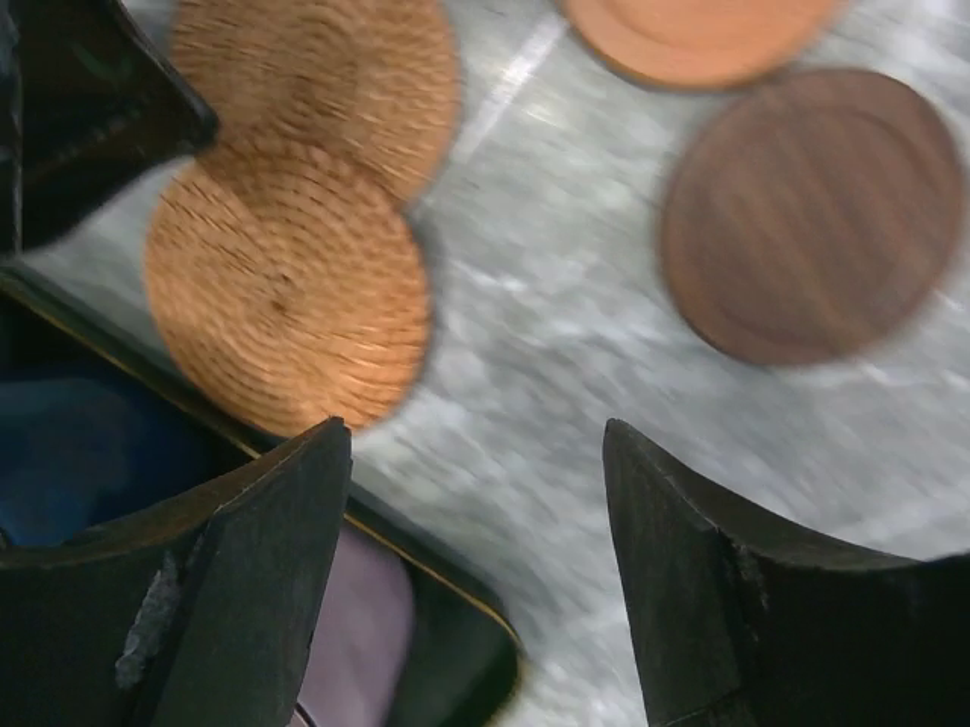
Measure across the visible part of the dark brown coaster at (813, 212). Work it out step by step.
Actual span ≈ 8.6 cm
Edges: (745, 94), (878, 341)
Span in pixels = √((878 - 745)² + (341 - 94)²) = 281 px
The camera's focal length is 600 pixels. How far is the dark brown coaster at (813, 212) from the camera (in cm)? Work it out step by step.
Distance = focal length × actual span / span in pixels = 600 × 8.6 / 281 = 18.4 cm
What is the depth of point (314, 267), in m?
0.206
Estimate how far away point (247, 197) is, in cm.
20.3
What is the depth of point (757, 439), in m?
0.202
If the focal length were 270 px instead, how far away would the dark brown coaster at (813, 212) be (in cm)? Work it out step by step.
Distance = focal length × actual span / span in pixels = 270 × 8.6 / 281 = 8.3 cm
